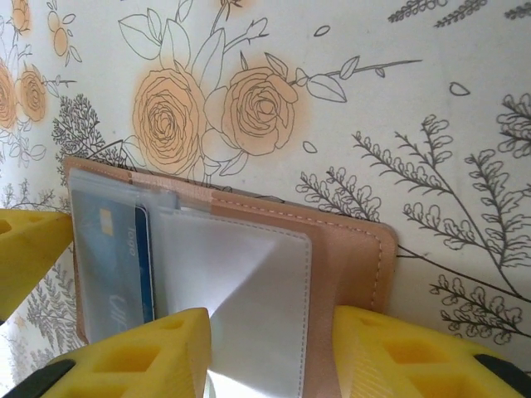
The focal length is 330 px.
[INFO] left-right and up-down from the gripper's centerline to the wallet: left: 0 cm, up: 1 cm
